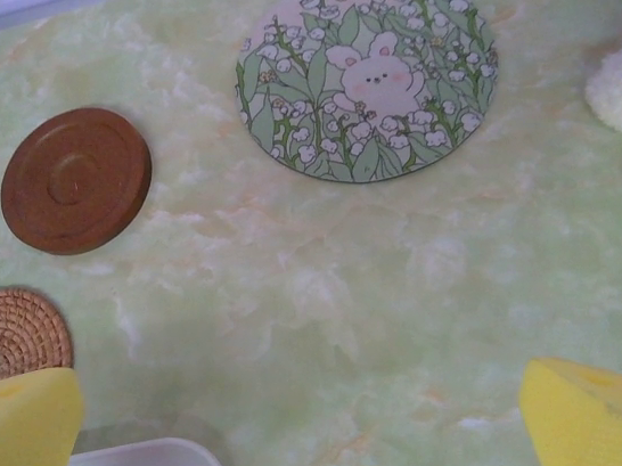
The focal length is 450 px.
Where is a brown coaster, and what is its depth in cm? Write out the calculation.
Pixel: (76, 180)
Endpoints: (20, 238), (132, 126)
Span in pixels = √((132 - 20)² + (238 - 126)²) = 158 px
True span ≈ 10.7 cm
Depth = focal length · true span / span in pixels = 450 · 10.7 / 158 = 30.5 cm
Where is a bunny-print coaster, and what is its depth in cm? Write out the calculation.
Pixel: (368, 73)
Endpoints: (238, 100), (495, 51)
Span in pixels = √((495 - 238)² + (100 - 51)²) = 262 px
True span ≈ 18.0 cm
Depth = focal length · true span / span in pixels = 450 · 18.0 / 262 = 30.9 cm
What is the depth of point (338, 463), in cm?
23.1
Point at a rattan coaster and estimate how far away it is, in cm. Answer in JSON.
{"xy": [8, 334], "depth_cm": 28.1}
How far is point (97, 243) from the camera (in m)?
0.291
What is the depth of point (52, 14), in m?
0.384
